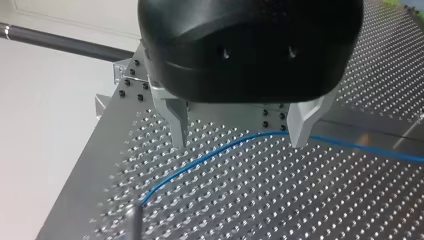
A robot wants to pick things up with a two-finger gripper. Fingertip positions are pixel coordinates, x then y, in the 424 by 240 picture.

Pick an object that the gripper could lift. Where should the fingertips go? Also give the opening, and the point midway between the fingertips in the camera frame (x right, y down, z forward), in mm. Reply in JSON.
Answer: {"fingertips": [[226, 139], [236, 153]], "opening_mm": 29, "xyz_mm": [25, 26, 459]}

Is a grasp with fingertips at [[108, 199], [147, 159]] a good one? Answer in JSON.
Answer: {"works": false, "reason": "misses"}

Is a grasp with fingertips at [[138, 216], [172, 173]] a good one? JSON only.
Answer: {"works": true}

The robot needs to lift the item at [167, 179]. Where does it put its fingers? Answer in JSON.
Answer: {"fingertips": [[148, 184], [164, 197]]}

